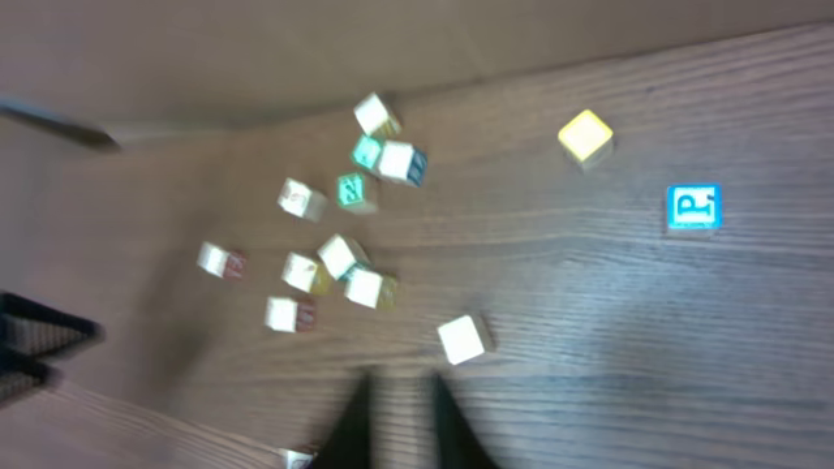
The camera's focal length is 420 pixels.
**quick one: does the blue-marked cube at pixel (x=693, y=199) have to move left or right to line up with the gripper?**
left

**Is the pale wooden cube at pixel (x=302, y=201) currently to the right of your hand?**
no

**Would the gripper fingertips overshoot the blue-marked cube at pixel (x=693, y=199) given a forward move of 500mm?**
yes

